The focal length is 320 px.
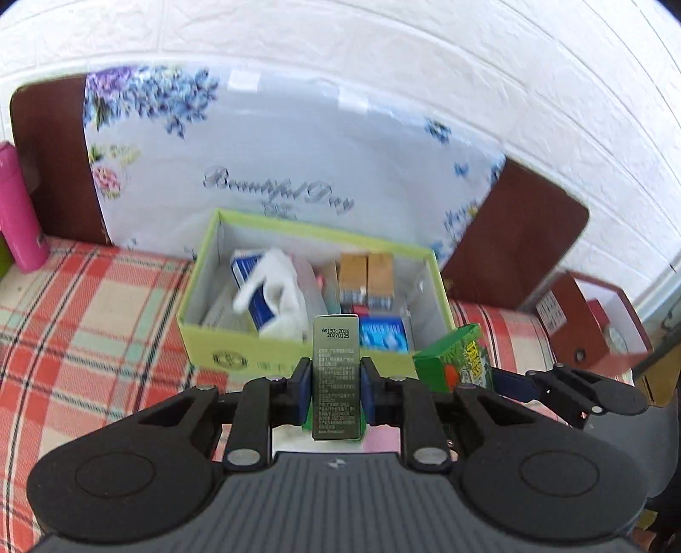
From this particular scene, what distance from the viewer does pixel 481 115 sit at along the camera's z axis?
0.276m

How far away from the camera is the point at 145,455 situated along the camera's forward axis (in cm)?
5.4

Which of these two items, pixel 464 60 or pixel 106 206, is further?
pixel 106 206

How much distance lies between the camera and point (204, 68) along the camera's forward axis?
0.739ft

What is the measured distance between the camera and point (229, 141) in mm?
278

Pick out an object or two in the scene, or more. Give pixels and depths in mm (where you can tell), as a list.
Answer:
- green printed box (453,359)
- white cloth (281,289): 292 mm
- narrow olive-grey carton (335,374): 132 mm
- brown headboard (519,238): 385 mm
- plaid bedspread (85,323): 289 mm
- red-brown open box (596,318)

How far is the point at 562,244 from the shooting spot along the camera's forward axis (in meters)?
0.391

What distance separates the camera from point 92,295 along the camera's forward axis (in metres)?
0.313

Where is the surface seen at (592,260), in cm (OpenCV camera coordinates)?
(47.8, -5.3, 44.3)

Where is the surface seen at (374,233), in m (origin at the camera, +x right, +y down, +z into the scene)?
(0.047, -0.066, 0.374)

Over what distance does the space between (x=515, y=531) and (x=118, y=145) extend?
39.8 cm

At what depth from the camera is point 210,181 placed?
31.2 centimetres

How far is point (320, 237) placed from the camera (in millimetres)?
369

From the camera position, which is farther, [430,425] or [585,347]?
[585,347]

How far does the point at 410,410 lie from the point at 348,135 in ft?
0.889

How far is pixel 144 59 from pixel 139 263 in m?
0.261

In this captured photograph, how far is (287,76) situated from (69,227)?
37.8cm

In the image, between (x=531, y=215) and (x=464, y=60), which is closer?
(x=464, y=60)
